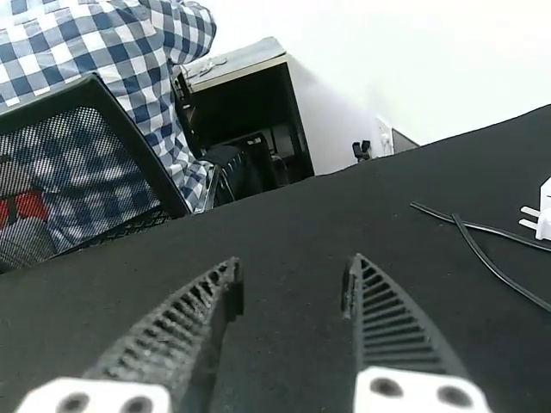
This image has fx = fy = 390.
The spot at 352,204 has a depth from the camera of 36.7 centimetres.
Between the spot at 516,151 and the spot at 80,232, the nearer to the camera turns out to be the spot at 516,151.
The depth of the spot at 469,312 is 24.3 centimetres.
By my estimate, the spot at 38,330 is 35.8 centimetres from the camera.
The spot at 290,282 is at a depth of 30.8 centimetres.
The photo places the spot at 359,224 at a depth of 34.1 centimetres.
